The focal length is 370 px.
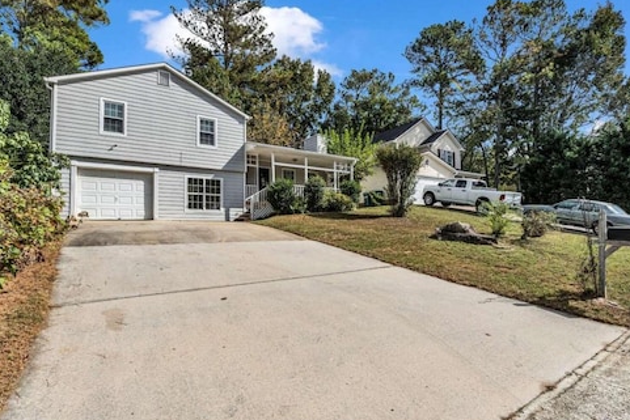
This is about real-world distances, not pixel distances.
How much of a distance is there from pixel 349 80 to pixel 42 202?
3547 centimetres

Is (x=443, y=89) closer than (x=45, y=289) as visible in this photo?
No

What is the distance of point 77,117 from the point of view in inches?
521

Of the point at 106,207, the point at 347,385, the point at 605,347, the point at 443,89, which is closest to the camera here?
the point at 347,385

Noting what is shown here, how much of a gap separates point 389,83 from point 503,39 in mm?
11085

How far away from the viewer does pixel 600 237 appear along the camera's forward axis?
5.74 m

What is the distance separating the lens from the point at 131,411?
250cm

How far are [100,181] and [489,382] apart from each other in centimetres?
1446

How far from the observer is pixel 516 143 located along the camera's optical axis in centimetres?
3211

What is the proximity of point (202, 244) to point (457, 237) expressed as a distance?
6877 mm

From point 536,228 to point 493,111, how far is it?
2313 cm

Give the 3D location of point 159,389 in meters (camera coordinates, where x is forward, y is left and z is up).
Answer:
(2.79, 1.20, -1.38)

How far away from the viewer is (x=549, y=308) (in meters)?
5.62

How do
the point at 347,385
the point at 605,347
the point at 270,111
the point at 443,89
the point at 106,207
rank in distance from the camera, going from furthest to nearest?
1. the point at 443,89
2. the point at 270,111
3. the point at 106,207
4. the point at 605,347
5. the point at 347,385

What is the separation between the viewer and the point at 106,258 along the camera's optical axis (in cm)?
713

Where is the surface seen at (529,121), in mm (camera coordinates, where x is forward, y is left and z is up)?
(31589, -18293, 7591)

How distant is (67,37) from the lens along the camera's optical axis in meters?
24.4

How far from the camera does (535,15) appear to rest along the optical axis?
2865 centimetres

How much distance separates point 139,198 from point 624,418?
50.0ft

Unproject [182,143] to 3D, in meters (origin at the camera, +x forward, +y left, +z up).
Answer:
(15.49, 5.59, 2.81)

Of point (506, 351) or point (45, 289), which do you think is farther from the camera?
point (45, 289)

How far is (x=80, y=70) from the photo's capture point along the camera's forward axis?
24165 millimetres

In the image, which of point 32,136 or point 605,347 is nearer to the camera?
point 605,347
